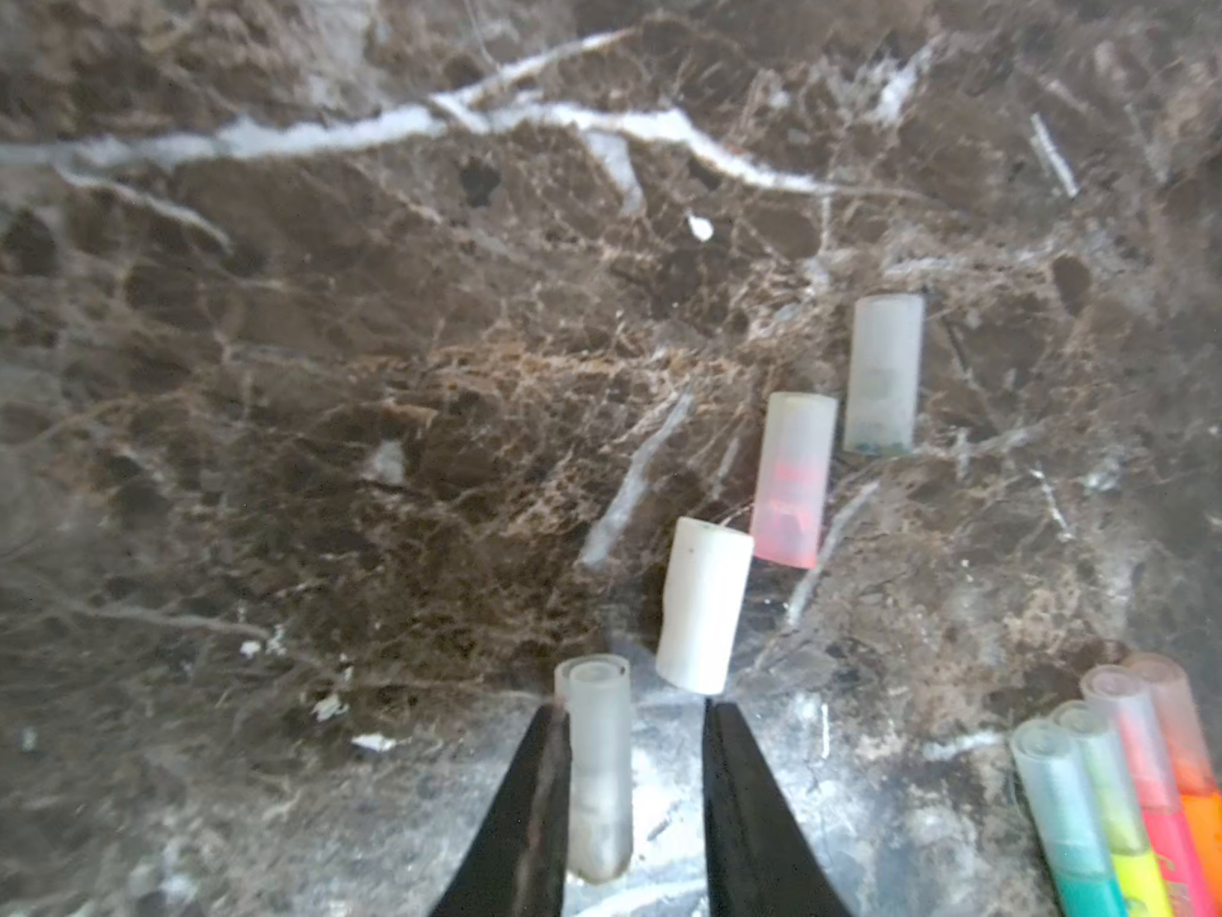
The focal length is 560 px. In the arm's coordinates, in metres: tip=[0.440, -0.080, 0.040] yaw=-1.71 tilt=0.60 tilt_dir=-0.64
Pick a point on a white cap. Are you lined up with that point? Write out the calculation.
White cap: at (712, 553)
Going straight down, the gripper lands at: (613, 698)
Gap right in the image ~ 0.021 m
Gap up in the image ~ 0.026 m
Image right, in the arm's axes = (cos(yaw), sin(yaw)) = (cos(-1.71), sin(-1.71)) = (-0.139, -0.990)
Image up, in the arm's axes = (-sin(yaw), cos(yaw)) = (0.990, -0.139)
Move = gap right * image right + gap up * image up = 0.021 * (-0.139, -0.990) + 0.026 * (0.990, -0.139) = (0.023, -0.024) m
New position = tip + move = (0.440, -0.080) + (0.023, -0.024) = (0.463, -0.104) m
Length of the move = sqrt(0.023**2 + (-0.024)**2) = 0.033 m
Lined up (within 0.02 m)? 0.033 >= 0.02, so no
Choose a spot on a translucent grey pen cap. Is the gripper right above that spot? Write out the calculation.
Translucent grey pen cap: at (888, 315)
Going straight down, the gripper lands at: (613, 698)
Gap right in the image ~ 0.068 m
Gap up in the image ~ 0.076 m
Image right, in the arm's axes = (cos(yaw), sin(yaw)) = (cos(-1.71), sin(-1.71)) = (-0.139, -0.990)
Image up, in the arm's axes = (-sin(yaw), cos(yaw)) = (0.990, -0.139)
Move = gap right * image right + gap up * image up = 0.068 * (-0.139, -0.990) + 0.076 * (0.990, -0.139) = (0.066, -0.078) m
New position = tip + move = (0.440, -0.080) + (0.066, -0.078) = (0.506, -0.158) m
Length of the move = sqrt(0.066**2 + (-0.078)**2) = 0.102 m
Lined up (within 0.02 m)? 0.102 >= 0.02, so no
